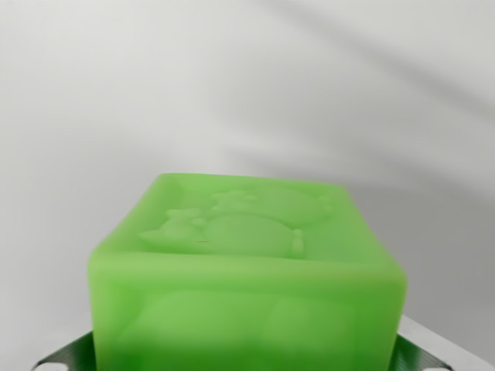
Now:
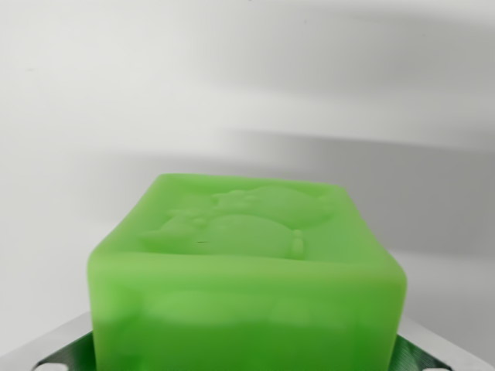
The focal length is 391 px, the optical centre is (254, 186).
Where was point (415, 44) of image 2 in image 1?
out of view
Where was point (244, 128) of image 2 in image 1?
out of view
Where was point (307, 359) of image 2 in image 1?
moved
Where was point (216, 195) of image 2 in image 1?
moved
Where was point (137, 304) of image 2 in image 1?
moved
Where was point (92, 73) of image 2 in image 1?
out of view
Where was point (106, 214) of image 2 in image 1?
out of view
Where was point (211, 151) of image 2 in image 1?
out of view
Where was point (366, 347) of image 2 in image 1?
moved
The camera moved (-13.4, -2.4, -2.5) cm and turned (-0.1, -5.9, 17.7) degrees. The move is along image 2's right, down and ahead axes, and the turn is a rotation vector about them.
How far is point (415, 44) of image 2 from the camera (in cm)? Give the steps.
Same point in image 1: out of view, so can't triangulate
Depth: about 18.3 cm
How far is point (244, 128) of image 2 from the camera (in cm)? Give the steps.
Same point in image 1: out of view, so can't triangulate
Depth: about 19.5 cm
